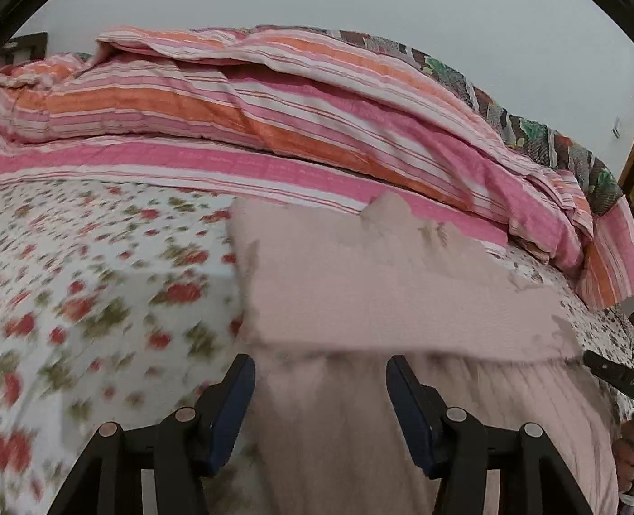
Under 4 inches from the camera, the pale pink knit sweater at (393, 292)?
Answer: no
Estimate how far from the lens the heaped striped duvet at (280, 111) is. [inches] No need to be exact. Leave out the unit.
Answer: 13
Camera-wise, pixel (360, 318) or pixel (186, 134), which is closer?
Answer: pixel (360, 318)
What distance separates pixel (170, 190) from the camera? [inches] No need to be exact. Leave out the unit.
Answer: 10
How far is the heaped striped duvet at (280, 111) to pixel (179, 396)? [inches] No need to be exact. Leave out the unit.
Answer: 13
